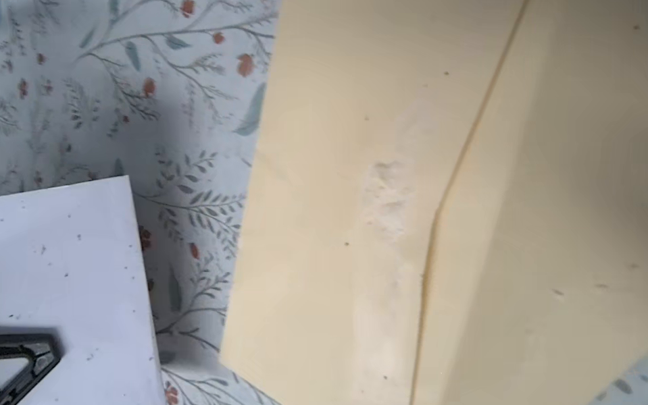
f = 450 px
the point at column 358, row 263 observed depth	21 centimeters.
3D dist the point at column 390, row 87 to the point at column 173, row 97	13 centimeters.
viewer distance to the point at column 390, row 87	20 centimeters.
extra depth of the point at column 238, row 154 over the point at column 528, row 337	6 centimeters.
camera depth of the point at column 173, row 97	26 centimeters.
